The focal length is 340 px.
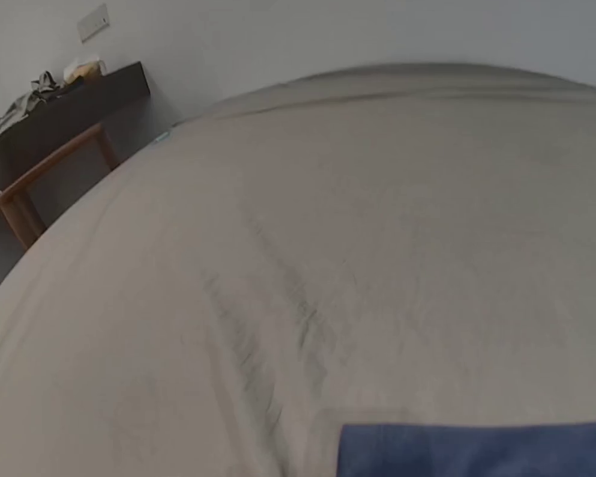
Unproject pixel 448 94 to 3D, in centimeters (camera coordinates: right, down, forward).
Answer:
(26.2, -28.8, 58.1)

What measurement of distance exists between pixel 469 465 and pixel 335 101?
0.67 m

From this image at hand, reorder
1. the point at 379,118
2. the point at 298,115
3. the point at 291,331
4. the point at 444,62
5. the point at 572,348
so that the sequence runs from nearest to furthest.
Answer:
1. the point at 572,348
2. the point at 291,331
3. the point at 379,118
4. the point at 298,115
5. the point at 444,62

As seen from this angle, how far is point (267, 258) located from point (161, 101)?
117.3cm

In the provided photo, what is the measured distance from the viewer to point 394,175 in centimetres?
32.7

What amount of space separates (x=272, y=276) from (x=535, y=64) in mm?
958

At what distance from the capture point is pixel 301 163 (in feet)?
1.33

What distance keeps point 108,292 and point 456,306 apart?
0.961 feet

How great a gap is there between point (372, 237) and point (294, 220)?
0.08 m

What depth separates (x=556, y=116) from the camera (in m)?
0.43

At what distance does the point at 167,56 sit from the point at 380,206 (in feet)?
3.73

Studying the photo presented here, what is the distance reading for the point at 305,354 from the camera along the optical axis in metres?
0.17

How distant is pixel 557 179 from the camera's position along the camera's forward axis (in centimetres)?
26.6

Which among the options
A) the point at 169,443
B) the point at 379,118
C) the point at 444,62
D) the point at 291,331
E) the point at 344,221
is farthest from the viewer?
the point at 444,62

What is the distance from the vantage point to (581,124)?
0.40 metres

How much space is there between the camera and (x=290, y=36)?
0.93 meters

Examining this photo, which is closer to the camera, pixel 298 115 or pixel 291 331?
pixel 291 331

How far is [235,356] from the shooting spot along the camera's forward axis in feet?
0.61

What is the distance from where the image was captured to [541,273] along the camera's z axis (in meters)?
0.17

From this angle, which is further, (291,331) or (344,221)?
(344,221)

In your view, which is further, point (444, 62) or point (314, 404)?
point (444, 62)

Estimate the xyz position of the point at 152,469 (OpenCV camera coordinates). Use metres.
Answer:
(-0.083, 0.109, 0.140)

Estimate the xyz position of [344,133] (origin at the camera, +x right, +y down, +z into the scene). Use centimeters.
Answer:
(5.9, -15.0, 47.2)
